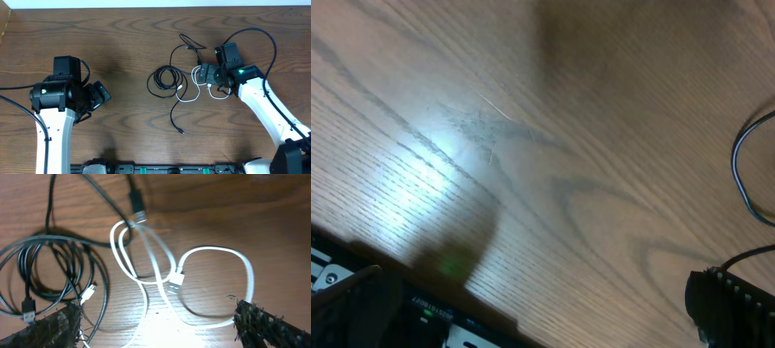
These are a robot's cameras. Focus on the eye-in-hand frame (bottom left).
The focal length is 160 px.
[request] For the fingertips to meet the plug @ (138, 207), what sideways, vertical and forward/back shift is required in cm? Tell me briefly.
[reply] 2.1 cm left, 4.9 cm up and 14.4 cm forward to get there.
